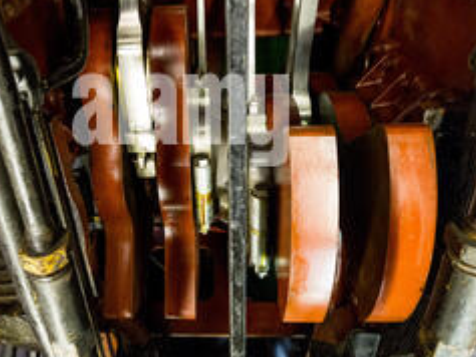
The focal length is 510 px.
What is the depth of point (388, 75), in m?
1.643
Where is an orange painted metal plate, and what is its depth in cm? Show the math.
Position in the image: (173, 163)
Endpoints: (165, 7), (181, 315)
Apparent size = sqrt((181 - 165)^2 + (315 - 7)^2) = 308 px
Physical size ≈ 88.4 cm
Distance from the camera = focal length * physical size / apparent size = 510 * 88.4 / 308 = 146.4 cm
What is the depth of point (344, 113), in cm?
147.4
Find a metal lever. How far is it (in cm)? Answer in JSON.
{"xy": [131, 45], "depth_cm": 131.3}
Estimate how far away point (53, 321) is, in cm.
97.9
